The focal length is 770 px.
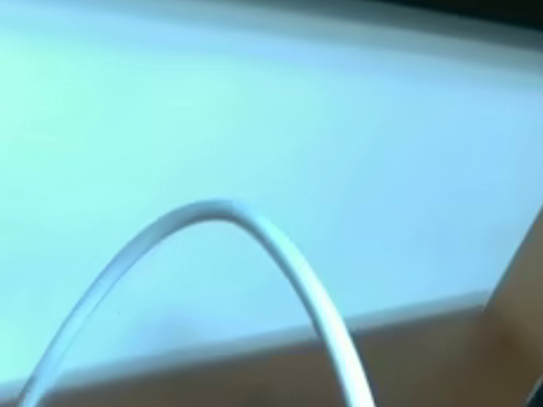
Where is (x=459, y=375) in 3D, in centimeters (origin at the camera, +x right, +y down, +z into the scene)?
(24.8, 22.5, 97.1)

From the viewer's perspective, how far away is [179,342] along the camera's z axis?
796 mm

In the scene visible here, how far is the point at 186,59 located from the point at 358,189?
0.262 metres

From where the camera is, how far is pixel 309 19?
64.6cm

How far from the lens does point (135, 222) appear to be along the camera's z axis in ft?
2.204

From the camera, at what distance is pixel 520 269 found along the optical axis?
1.033 m

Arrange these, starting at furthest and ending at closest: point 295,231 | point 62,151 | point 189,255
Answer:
point 295,231 → point 189,255 → point 62,151

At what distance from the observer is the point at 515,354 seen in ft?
3.441

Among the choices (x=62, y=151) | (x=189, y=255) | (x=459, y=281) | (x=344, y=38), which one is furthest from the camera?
(x=459, y=281)

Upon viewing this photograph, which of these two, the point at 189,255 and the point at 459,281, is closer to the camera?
the point at 189,255

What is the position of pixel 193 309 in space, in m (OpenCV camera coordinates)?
(-0.074, 0.106, 0.777)

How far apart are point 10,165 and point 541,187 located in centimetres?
68.0

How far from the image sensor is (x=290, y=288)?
33.06 inches

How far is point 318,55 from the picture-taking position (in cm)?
66.8

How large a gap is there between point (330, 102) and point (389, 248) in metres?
0.244

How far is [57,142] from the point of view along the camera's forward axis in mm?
593

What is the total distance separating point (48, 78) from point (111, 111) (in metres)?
0.055

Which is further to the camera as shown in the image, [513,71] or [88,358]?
[513,71]

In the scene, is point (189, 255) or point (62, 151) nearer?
point (62, 151)

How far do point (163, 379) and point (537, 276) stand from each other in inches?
20.67

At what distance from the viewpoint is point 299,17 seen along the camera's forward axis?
2.105 feet

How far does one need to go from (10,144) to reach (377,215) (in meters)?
0.403

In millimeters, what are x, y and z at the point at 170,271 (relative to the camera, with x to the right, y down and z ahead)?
(-90, 64, 730)
